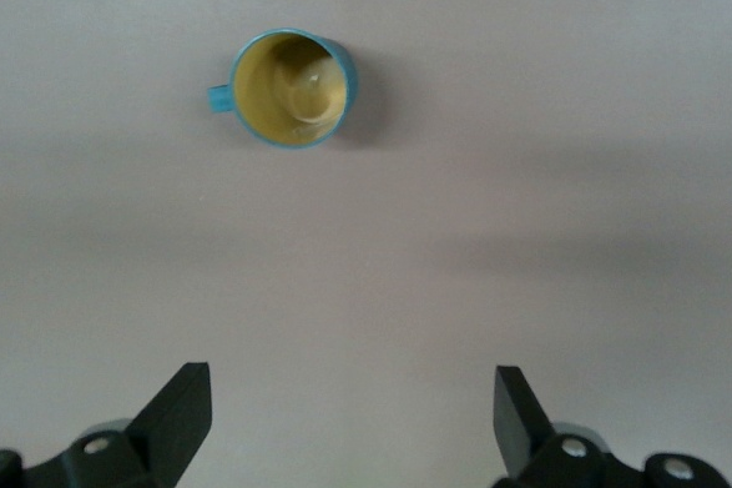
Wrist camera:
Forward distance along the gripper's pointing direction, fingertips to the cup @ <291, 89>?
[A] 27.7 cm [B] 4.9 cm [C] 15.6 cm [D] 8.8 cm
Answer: [A]
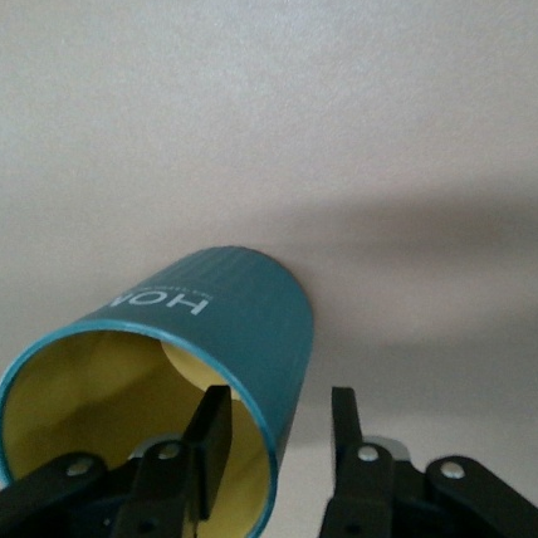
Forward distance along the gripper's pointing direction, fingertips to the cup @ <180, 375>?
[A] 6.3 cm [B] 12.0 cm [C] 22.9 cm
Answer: [A]
